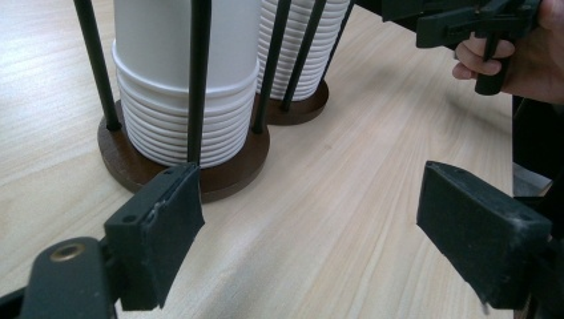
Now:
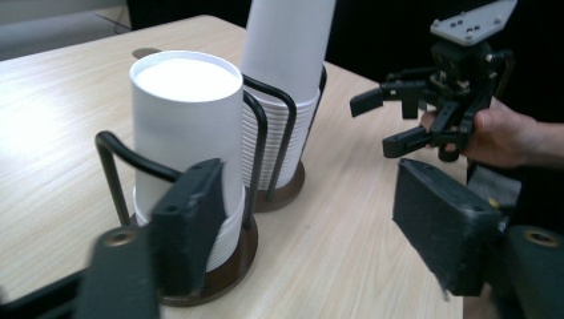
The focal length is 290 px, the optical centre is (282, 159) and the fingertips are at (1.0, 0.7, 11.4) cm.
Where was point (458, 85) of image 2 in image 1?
out of view
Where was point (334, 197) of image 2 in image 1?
[361, 122]
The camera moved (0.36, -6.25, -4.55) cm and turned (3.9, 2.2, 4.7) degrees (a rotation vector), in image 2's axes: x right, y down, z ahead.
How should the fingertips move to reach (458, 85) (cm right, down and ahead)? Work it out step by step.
Match in image 1: out of view, so can't triangulate
Estimated depth ≈ 28.4 cm
Right of the camera ≈ 17.4 cm
Down from the camera ≈ -7.3 cm
From the fingertips = (right, down, depth) - fingertips = (17.4, -7.3, 28.4) - (1.0, 0.7, 11.4) = (16.4, -8.0, 17.0) cm
Between the fingers? no
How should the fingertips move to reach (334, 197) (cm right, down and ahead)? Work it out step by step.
Match in image 1: (361, 122)
Lens distortion: small
Corrected for the turn = (361, 122) rotated by (-3.9, -2.2, -4.7) degrees = (346, 136)
Parallax in y = 136 - 197 = -61 px
Pixels from centre = 136 - 159 = -23 px
Depth = (focal length · move down - pixels from centre · move ahead) / parallax = (290 · (-6.25) - (-23) · (-4.55)) / (-61) = (-1812.5 - 104.65) / (-61) = -1917.15 / (-61) = 31.4 cm
Right of the camera = (x - centre x) · depth / focal length = (334 - 282) · 31.4 / 290 = 5.6 cm
Down from the camera = (y - centre y) · depth / focal length = (197 - 159) · 31.4 / 290 = 4.1 cm
From the fingertips = (right, down, depth) - fingertips = (5.6, 4.1, 31.4) - (1.0, 0.7, 11.4) = (4.6, 3.4, 20.0) cm
Between the fingers? no
